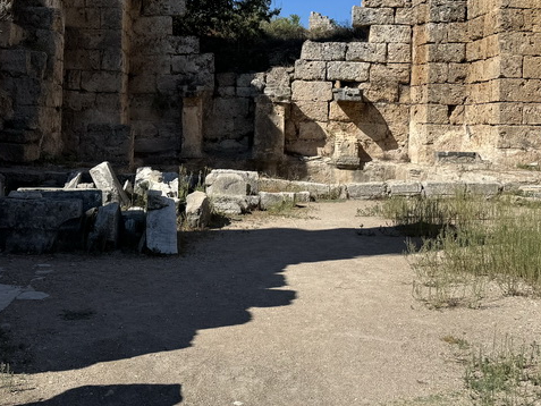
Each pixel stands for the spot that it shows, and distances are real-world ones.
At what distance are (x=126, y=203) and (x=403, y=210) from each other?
3101 mm

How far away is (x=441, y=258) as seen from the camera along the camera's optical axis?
22.3 feet

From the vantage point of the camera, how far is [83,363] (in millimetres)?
4208

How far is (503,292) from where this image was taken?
575cm

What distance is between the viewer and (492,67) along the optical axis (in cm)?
1252

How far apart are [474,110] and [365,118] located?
6.43 ft

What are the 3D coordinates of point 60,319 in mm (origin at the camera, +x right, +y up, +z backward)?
(-1333, -733, -4953)

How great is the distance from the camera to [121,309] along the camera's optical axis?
17.2ft

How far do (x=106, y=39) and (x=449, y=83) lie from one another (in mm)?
5945

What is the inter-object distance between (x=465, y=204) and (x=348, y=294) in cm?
359

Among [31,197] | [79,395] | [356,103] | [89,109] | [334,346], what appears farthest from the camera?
[356,103]

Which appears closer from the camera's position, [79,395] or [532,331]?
[79,395]

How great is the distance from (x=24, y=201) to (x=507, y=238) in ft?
13.8

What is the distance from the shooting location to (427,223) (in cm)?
820

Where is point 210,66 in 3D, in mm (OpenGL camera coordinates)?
(-1058, 2405, -13536)

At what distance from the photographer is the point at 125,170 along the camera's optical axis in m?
11.6

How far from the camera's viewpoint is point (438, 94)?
13.7 metres

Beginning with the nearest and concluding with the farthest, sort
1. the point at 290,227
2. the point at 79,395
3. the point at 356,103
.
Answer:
the point at 79,395
the point at 290,227
the point at 356,103

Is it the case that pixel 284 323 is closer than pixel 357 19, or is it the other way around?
pixel 284 323

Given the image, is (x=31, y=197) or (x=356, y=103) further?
(x=356, y=103)

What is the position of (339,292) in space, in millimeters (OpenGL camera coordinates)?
(495, -638, -5844)

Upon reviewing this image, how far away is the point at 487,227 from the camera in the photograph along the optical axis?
25.1 feet

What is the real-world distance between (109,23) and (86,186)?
14.3 ft
